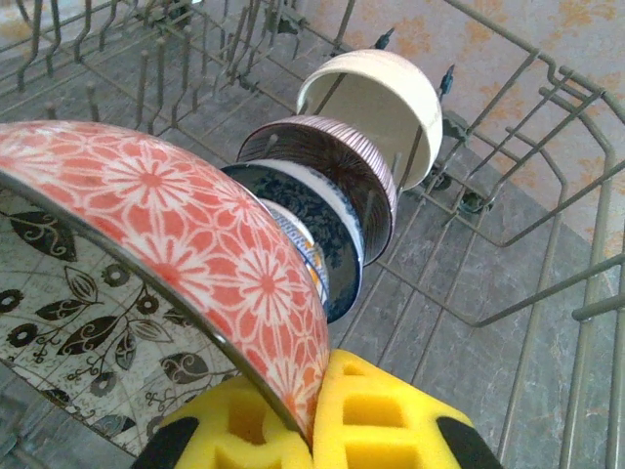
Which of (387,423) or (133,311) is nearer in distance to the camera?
(387,423)

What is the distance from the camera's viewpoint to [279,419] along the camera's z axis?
63mm

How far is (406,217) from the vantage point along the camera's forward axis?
37.5 centimetres

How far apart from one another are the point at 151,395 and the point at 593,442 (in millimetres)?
345

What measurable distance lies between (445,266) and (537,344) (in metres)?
0.104

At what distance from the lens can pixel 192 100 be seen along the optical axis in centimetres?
36.6

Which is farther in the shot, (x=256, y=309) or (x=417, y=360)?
(x=417, y=360)

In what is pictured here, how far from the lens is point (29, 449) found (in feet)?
0.710

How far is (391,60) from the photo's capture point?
26.2cm

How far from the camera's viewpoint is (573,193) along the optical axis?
1.523 feet

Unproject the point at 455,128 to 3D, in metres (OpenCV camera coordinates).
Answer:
(0.135, -0.100, 0.370)

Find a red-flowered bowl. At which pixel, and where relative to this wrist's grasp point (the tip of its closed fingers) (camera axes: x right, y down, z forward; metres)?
[187,216], offset (-0.022, -0.038, -0.030)

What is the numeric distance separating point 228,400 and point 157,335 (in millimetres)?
83

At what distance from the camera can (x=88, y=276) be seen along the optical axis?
13.1cm

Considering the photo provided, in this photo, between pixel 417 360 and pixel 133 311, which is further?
pixel 417 360

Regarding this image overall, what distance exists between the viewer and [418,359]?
303mm

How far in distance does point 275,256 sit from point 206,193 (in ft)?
0.058

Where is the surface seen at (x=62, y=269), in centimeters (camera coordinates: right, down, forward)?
(-8.4, 1.3, 12.5)
